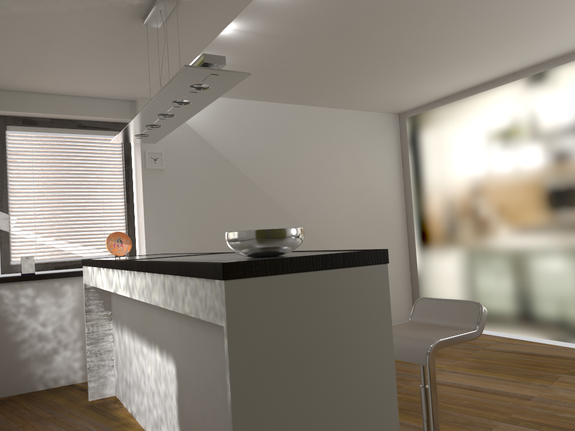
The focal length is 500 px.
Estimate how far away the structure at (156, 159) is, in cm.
492.1
